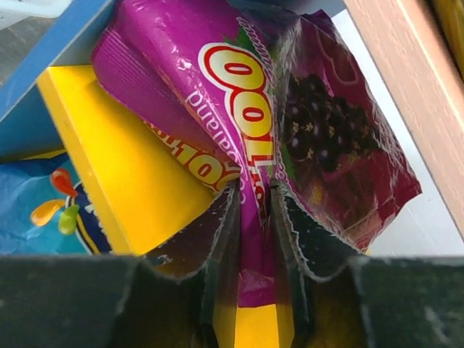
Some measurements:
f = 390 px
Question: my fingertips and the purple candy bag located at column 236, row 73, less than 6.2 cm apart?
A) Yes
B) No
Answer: A) Yes

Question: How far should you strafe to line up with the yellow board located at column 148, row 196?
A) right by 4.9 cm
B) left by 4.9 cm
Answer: B) left by 4.9 cm

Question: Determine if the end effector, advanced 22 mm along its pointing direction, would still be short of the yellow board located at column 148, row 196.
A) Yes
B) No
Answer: B) No

